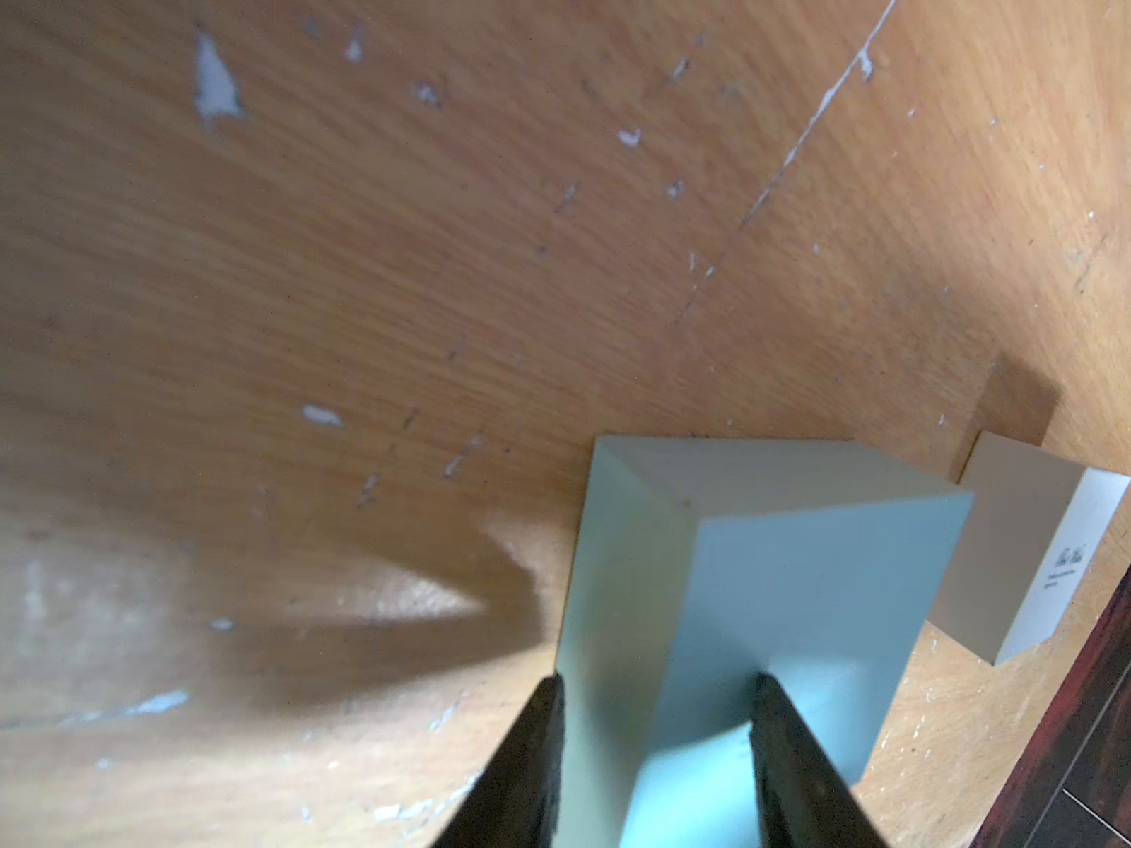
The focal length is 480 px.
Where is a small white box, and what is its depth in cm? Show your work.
Location: (1047, 502)
Opposite edges: (974, 652), (1055, 456)
Size in pixels = √((1055 − 974)² + (652 − 456)²) = 212 px
Actual size ≈ 7.9 cm
Distance = focal length × actual size / size in pixels = 480 × 7.9 / 212 = 17.9 cm
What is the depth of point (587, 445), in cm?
9.7
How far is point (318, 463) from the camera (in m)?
0.07
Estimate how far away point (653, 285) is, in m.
0.09
